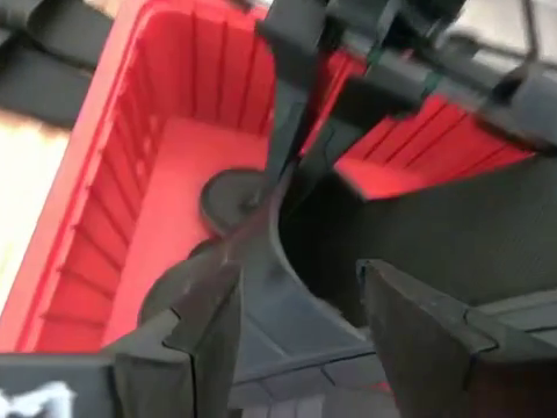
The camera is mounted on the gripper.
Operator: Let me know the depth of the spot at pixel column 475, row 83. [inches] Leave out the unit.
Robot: 5.7
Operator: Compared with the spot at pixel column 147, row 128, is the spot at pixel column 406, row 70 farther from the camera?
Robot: nope
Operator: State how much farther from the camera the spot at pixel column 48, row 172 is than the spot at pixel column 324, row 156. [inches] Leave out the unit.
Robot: 11.8
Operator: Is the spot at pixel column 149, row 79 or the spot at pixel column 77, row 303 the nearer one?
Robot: spot at pixel column 77, row 303
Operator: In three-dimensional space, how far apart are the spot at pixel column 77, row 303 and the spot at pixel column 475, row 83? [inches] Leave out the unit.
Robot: 12.4
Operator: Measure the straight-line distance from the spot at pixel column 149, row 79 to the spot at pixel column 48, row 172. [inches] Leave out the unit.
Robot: 7.9
